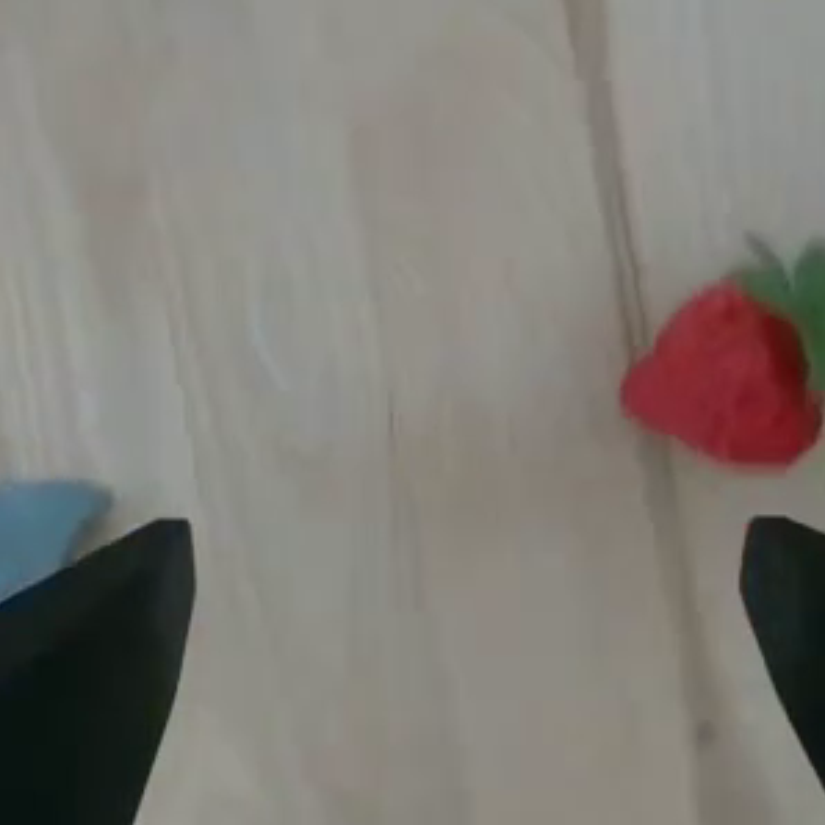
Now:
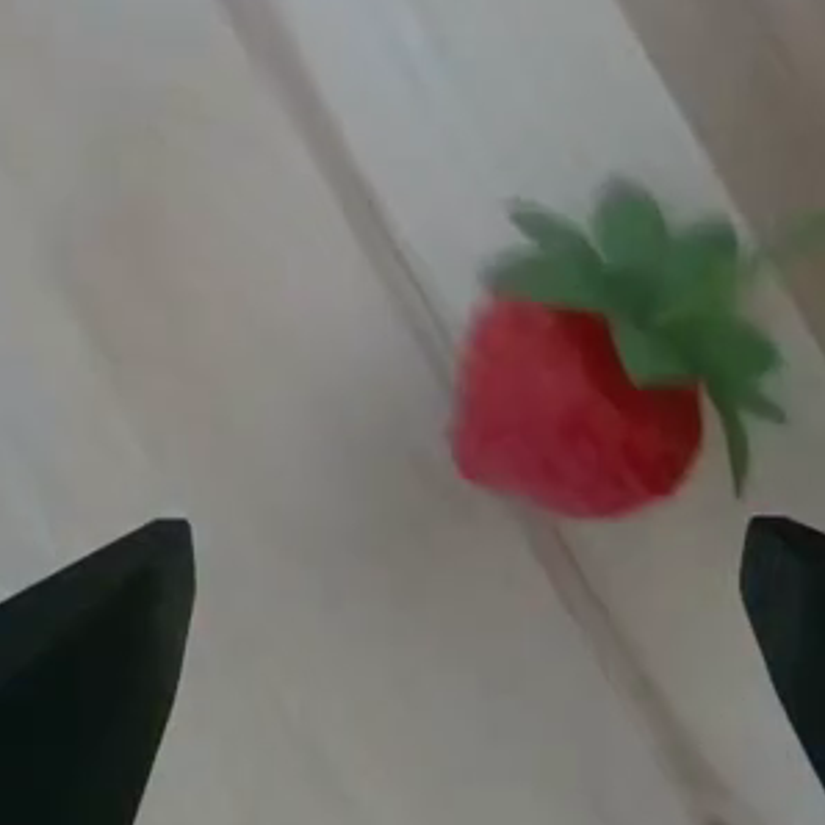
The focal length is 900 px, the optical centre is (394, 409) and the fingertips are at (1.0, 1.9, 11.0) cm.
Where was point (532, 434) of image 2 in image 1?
[715, 393]
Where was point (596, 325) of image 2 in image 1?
[786, 327]
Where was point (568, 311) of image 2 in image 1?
[772, 321]
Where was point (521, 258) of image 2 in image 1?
[748, 265]
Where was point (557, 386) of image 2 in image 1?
[746, 362]
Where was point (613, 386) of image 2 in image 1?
[784, 374]
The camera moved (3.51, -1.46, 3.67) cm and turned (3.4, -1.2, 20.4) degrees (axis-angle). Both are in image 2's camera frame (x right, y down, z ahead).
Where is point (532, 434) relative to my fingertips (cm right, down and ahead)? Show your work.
In image 1: (715, 393)
Lens distortion: small
With the camera's turn undone = (715, 393) rotated by (-3.4, 1.2, -20.4) degrees = (719, 331)
Disparity in x = 719 − 532 = 187 px
Pixels from centre = 719 − 394 = 325 px
Depth = (focal length × move right − pixels from centre × move ahead) / disparity = (900 × 3.51 − 325 × 3.67) / 187 = (3159 − 1192.75) / 187 = 1966.25 / 187 = 10.5 cm
Right of the camera = (x − centre x) × depth / focal length = (532 − 394) × 10.5 / 900 = 1.6 cm
Down from the camera = (y − centre y) × depth / focal length = (434 − 409) × 10.5 / 900 = 0.3 cm
Offset = (right, down, depth) − fingertips = (1.6, 0.3, 10.5) − (1.0, 1.9, 11.0) = (0.6, -1.6, -0.5) cm
Is that point where the fingertips would close? maybe
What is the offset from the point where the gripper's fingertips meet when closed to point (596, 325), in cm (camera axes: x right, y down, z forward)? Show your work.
In image 1: (786, 327)
Lens distortion: small
With the camera's turn undone = (786, 327) rotated by (-3.4, 1.2, -20.4) degrees = (761, 244)
Disparity in x = 761 − 596 = 165 px
Pixels from centre = 761 − 394 = 367 px
Depth = (focal length × move right − pixels from centre × move ahead) / disparity = (900 × 3.51 − 367 × 3.67) / 165 = (3159 − 1346.89) / 165 = 1812.11 / 165 = 11.0 cm
Right of the camera = (x − centre x) × depth / focal length = (596 − 394) × 11.0 / 900 = 2.5 cm
Down from the camera = (y − centre y) × depth / focal length = (325 − 409) × 11.0 / 900 = -1.0 cm
Offset = (right, down, depth) − fingertips = (2.5, -1.0, 11.0) − (1.0, 1.9, 11.0) = (1.5, -2.9, 0.0) cm
Is that point where the fingertips would close? no
